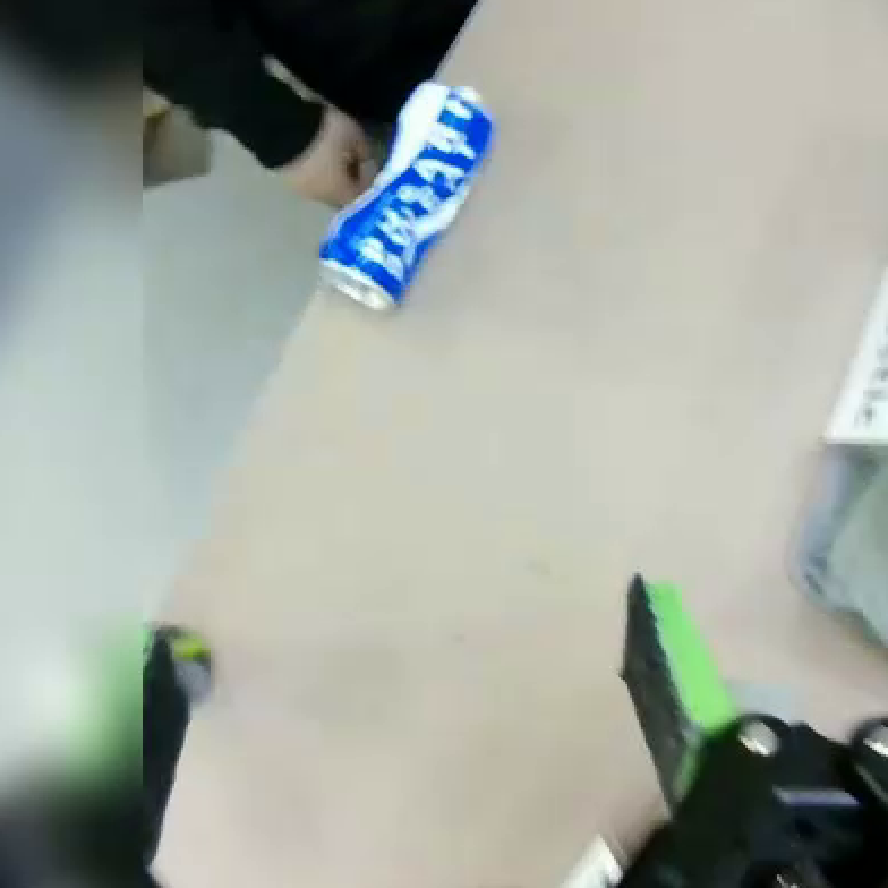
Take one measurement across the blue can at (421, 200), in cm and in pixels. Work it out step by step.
True size ≈ 5.0 cm
Endpoints: (380, 175), (453, 219)
Apparent size = sqrt((453 - 380)^2 + (219 - 175)^2) = 85 px
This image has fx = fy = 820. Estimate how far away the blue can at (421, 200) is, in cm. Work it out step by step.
Distance from the camera = focal length * true size / apparent size = 820 * 5.0 / 85 = 48.2 cm
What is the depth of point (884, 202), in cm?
40.8
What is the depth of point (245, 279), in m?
1.539
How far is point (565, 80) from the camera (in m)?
0.478
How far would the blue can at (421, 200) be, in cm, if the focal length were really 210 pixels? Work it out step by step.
Distance from the camera = focal length * true size / apparent size = 210 * 5.0 / 85 = 12.4 cm
